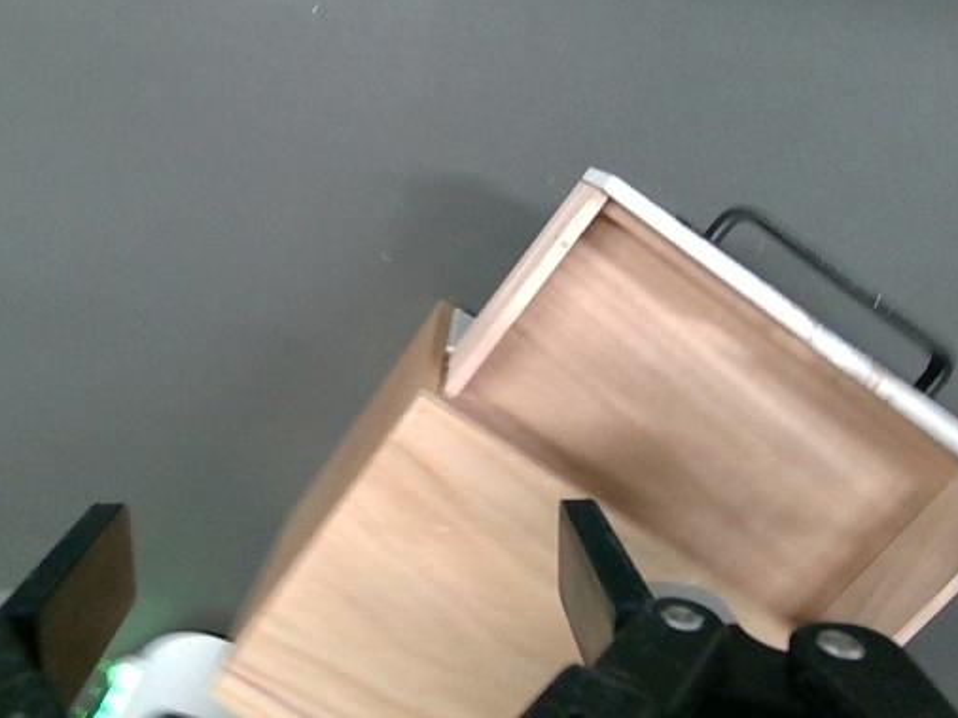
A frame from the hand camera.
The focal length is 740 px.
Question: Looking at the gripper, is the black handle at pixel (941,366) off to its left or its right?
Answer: right

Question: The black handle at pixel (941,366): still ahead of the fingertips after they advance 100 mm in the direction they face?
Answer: yes

